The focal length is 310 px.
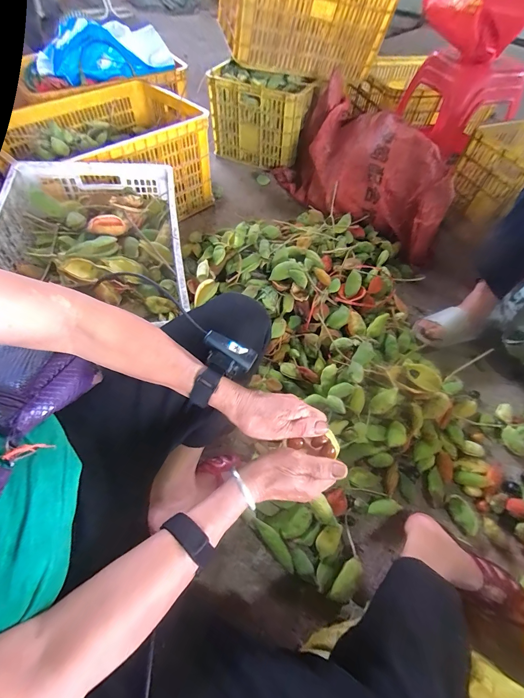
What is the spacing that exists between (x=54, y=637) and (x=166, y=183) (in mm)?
945

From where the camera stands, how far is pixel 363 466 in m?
0.720

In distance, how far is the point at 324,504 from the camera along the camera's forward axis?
0.617 m

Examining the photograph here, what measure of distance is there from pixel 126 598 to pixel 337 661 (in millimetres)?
238

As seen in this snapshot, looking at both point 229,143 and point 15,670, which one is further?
point 229,143

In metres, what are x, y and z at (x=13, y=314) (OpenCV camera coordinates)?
(-0.247, -0.034, 0.306)

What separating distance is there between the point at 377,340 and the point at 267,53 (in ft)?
4.131

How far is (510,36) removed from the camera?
3.614ft

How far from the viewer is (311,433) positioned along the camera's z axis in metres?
0.380

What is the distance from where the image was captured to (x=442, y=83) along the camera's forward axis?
117.6 cm

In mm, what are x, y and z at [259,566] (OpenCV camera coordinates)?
(-4, 445, 628)

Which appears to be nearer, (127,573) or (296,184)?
(127,573)

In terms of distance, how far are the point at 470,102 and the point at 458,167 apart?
21.1 centimetres

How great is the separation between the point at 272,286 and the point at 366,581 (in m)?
0.719

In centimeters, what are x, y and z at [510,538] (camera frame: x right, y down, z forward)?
(51.5, 39.3, 63.8)

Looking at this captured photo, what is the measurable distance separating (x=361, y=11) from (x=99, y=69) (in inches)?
41.14

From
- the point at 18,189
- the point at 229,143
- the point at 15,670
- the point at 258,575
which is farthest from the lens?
the point at 229,143

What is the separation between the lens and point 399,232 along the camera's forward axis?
1.112m

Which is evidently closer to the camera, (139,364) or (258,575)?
(139,364)

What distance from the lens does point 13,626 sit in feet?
0.800

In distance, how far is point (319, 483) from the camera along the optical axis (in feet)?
1.202

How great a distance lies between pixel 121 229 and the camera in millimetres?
690

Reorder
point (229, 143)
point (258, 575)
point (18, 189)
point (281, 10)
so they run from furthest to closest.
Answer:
1. point (229, 143)
2. point (281, 10)
3. point (18, 189)
4. point (258, 575)
